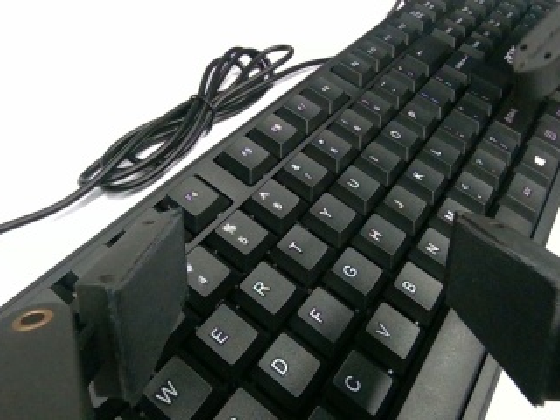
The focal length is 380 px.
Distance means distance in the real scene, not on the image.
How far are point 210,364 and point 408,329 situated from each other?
6.1 centimetres

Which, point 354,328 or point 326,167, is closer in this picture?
point 354,328

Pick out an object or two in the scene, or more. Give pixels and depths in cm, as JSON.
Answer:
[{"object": "black keyboard", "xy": [366, 202], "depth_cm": 14.5}]

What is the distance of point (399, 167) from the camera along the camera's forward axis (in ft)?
0.527

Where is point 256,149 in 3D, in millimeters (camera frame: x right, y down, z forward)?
(-9, -24, 151)

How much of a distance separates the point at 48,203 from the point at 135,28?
13.4 centimetres

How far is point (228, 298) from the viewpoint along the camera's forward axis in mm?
121

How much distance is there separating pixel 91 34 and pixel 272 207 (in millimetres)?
171

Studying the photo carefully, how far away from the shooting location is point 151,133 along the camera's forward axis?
16.8 cm

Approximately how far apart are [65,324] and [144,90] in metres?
0.163

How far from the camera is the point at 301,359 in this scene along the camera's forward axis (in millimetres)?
108

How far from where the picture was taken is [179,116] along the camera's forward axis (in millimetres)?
178

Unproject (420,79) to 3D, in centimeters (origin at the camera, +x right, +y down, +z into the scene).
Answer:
(7.4, -6.9, 19.9)

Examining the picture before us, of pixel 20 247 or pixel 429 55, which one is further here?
pixel 429 55

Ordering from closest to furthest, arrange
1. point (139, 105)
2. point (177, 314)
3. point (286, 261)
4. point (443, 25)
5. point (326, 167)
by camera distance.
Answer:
point (177, 314), point (286, 261), point (326, 167), point (139, 105), point (443, 25)

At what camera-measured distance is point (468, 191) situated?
0.155 m

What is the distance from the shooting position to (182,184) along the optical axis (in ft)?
0.448

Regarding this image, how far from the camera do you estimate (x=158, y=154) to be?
0.519 feet
